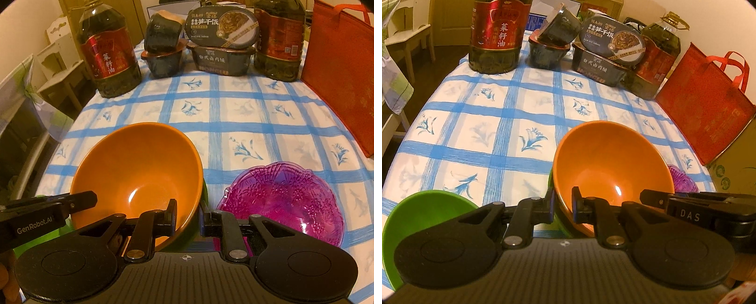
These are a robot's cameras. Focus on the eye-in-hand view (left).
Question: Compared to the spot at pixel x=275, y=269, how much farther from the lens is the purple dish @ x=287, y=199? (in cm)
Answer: The depth gap between the spot at pixel x=275, y=269 and the farther purple dish @ x=287, y=199 is 17.7 centimetres.

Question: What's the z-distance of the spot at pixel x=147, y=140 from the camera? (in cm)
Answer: The distance from the camera to the spot at pixel x=147, y=140 comes out to 18.9 centimetres.

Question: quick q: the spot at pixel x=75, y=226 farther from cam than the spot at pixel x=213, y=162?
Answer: No

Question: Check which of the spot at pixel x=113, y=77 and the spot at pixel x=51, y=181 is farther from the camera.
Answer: Seen from the camera, of the spot at pixel x=113, y=77 and the spot at pixel x=51, y=181 the further one is the spot at pixel x=113, y=77.

